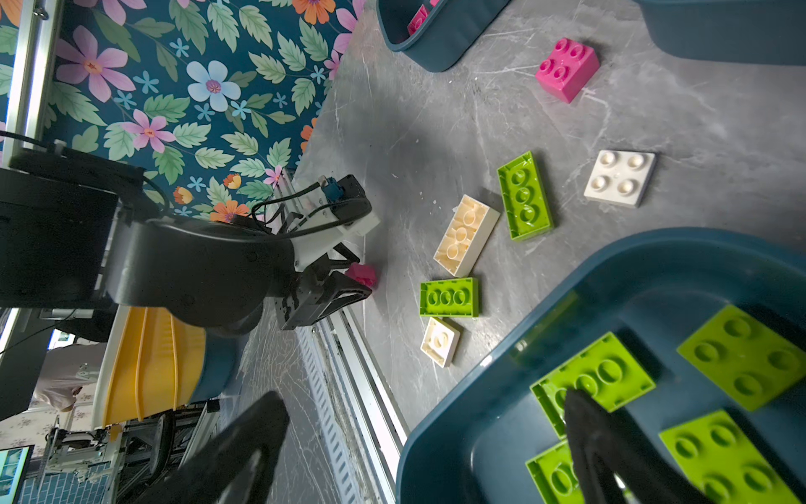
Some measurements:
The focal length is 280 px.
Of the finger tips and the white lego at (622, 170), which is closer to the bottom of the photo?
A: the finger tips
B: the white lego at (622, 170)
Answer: A: the finger tips
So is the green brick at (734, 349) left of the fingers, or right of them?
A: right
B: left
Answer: A: right
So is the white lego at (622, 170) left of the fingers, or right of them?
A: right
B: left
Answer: A: right
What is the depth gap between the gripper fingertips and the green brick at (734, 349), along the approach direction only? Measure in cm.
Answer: 3.0 cm
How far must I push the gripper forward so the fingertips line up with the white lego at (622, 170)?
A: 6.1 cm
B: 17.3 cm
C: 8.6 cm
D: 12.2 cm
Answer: D: 12.2 cm
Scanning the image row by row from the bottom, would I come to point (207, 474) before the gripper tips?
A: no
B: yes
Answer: B: yes
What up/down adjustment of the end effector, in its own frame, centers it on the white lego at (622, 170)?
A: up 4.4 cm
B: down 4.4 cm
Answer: A: up 4.4 cm
